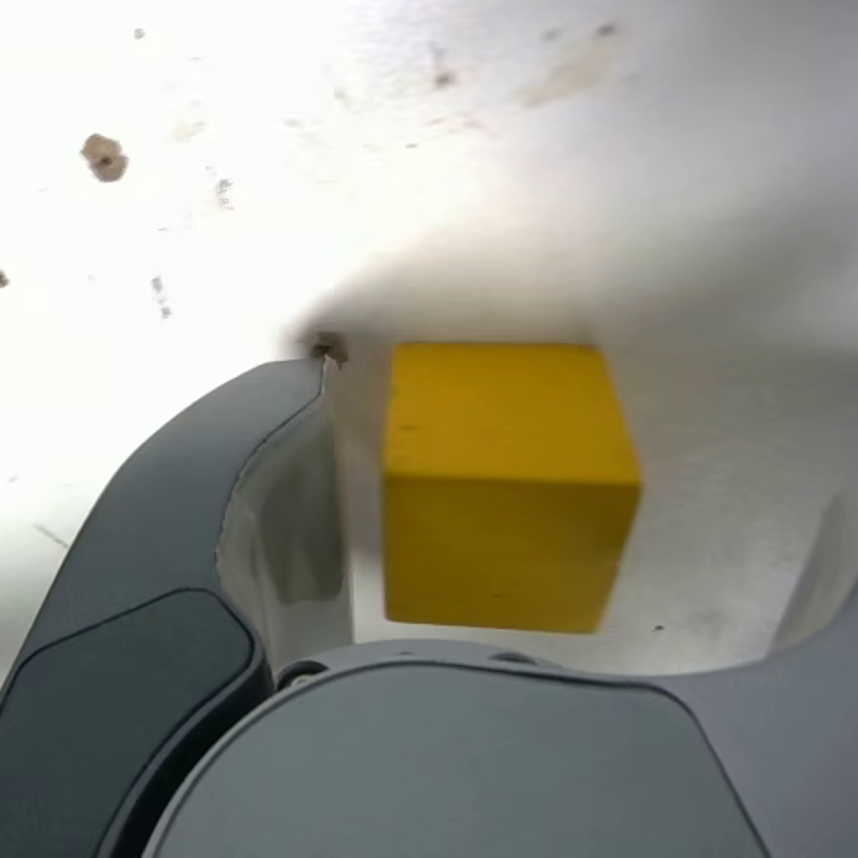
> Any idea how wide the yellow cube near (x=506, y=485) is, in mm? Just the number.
39
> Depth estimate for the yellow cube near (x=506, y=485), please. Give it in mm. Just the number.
108
